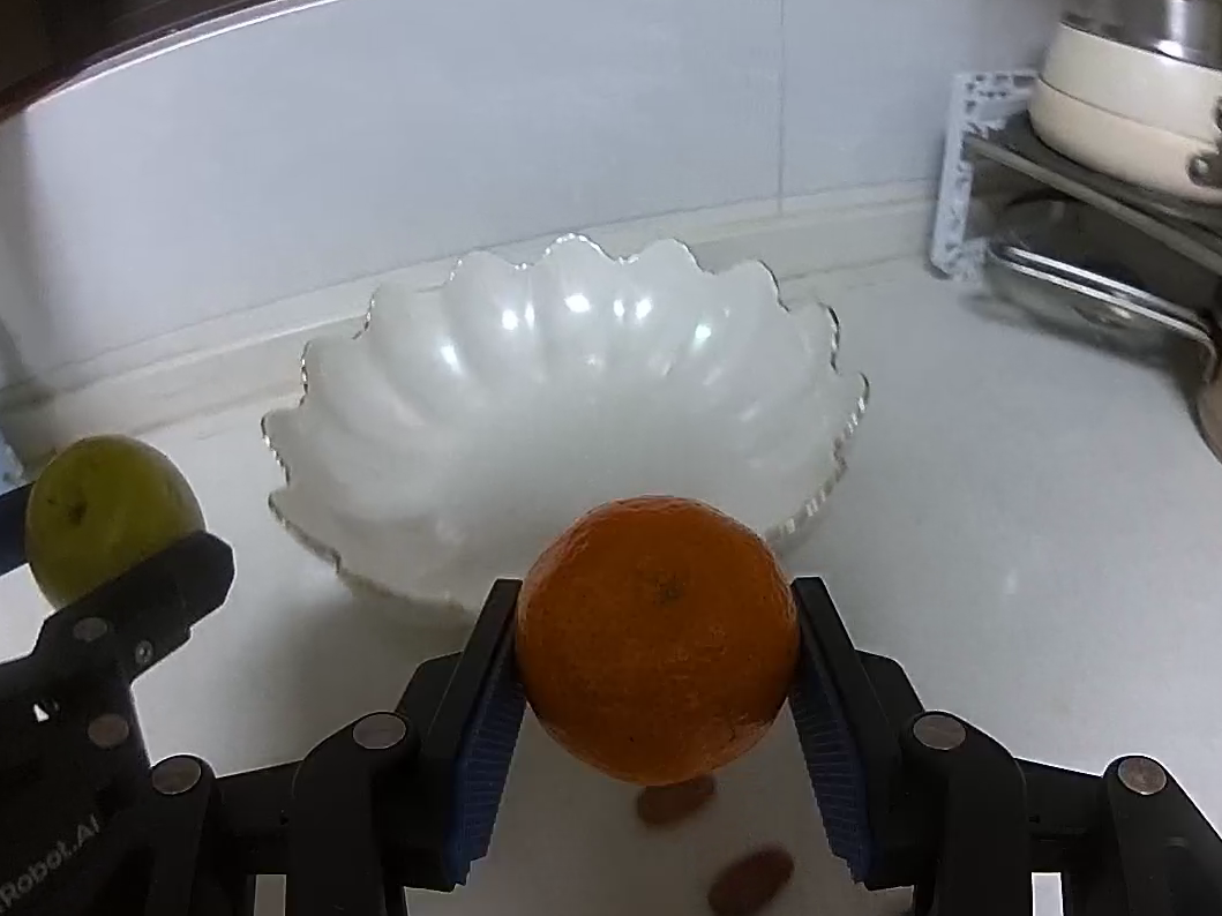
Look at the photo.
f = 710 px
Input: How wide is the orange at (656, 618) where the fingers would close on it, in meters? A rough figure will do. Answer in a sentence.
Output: The estimated width of the orange at (656, 618) is 0.04 m.
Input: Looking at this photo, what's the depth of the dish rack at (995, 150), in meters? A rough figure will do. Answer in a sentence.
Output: The z-distance from the camera to the dish rack at (995, 150) is 0.42 m.
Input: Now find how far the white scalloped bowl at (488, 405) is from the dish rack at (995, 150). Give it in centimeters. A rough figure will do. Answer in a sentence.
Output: The direct distance between the dish rack at (995, 150) and the white scalloped bowl at (488, 405) works out to 37 cm.
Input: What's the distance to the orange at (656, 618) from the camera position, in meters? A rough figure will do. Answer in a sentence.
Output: From where the picture was taken, the orange at (656, 618) is about 0.09 m away.
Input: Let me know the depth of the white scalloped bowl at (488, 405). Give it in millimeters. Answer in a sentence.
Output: Relative to the camera, the white scalloped bowl at (488, 405) sits at a depth of 410 mm.
